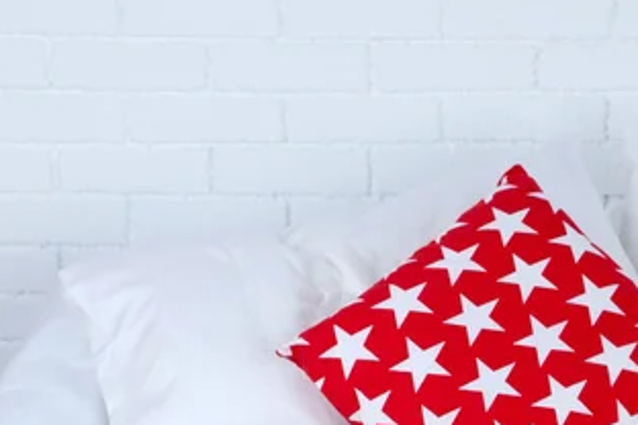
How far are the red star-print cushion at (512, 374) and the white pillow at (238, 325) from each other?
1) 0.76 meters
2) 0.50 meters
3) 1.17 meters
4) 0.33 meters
4
